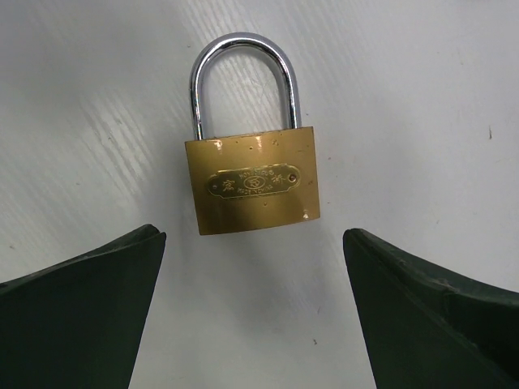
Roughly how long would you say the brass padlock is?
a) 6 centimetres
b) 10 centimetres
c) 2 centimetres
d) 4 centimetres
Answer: b
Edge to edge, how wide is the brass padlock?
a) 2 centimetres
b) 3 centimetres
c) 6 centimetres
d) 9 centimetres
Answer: c
